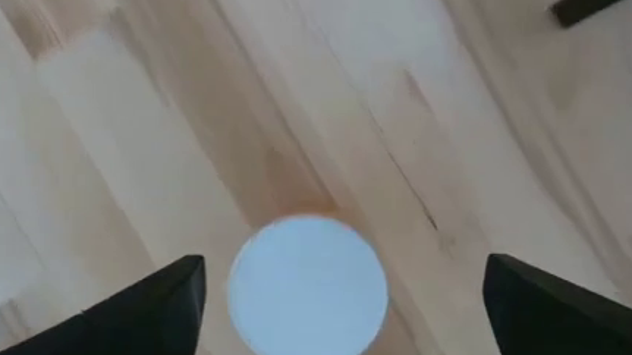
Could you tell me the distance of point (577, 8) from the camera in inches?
7.59

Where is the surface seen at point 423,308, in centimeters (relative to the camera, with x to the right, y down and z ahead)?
(4.5, 5.6, 20.2)

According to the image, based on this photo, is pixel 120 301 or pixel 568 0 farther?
pixel 568 0

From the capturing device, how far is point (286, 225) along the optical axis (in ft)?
0.457

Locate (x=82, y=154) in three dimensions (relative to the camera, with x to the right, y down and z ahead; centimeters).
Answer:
(-10.1, -1.0, 20.4)

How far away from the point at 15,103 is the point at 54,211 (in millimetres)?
50

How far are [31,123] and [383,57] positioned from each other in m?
0.154

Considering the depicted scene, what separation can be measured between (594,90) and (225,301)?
17.7 centimetres

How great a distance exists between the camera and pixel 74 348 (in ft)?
0.205

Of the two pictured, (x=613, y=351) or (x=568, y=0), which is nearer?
(x=613, y=351)

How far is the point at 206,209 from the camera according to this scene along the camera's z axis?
20.3 centimetres

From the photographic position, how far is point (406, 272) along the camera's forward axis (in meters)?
0.201

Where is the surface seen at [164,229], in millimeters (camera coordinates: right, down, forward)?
(-66, 23, 204)

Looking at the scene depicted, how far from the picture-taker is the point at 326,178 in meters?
0.201

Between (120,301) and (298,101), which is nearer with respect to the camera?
(120,301)

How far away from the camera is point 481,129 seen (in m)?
0.198

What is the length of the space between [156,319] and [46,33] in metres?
0.175

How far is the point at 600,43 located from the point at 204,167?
16.9cm

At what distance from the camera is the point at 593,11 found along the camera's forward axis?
19.0cm

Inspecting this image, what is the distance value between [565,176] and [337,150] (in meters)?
0.094

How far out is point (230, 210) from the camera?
7.98 inches
